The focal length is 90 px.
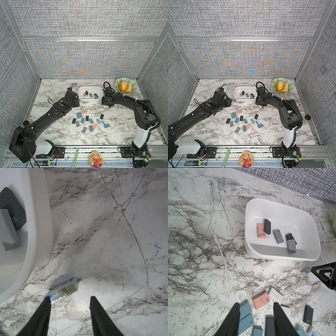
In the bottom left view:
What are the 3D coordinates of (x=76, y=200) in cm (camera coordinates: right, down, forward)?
(-0.9, -5.9, 11.3)

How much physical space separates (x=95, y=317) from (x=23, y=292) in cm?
11.0

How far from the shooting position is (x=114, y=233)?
0.381ft

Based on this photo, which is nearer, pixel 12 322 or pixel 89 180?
pixel 89 180

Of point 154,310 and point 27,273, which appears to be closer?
point 27,273

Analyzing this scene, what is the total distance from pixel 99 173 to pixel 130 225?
0.066 m

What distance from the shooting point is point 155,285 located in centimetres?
12.1

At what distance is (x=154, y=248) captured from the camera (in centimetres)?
11.7

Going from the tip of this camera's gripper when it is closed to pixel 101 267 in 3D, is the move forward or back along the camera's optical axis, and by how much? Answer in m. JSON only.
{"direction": "forward", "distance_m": 0.025}

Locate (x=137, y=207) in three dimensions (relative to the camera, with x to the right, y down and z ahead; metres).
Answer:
(0.058, -0.046, 0.113)

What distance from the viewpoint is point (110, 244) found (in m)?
0.118

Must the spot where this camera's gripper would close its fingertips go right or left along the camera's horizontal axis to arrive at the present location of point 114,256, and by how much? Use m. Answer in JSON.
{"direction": "right", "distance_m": 0.048}

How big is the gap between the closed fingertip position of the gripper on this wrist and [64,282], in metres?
0.034

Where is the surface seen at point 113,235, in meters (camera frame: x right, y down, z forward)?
(0.033, -0.019, 0.116)

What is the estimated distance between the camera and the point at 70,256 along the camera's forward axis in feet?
0.396

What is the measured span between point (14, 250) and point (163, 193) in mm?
192

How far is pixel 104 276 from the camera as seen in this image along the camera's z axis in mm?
122

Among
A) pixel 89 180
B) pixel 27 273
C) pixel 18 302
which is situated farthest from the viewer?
pixel 18 302

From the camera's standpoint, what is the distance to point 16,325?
5.32 inches

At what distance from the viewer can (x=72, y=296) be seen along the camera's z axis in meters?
0.127

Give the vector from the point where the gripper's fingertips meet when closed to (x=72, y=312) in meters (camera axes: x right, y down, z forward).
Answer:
(-0.003, 0.028, 0.033)

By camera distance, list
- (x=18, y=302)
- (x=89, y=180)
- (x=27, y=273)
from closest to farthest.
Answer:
(x=27, y=273)
(x=89, y=180)
(x=18, y=302)

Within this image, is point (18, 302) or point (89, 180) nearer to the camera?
point (89, 180)

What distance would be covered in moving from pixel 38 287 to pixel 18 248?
0.059 meters

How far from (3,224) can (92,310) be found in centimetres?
13.3

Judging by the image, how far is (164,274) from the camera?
0.120 m
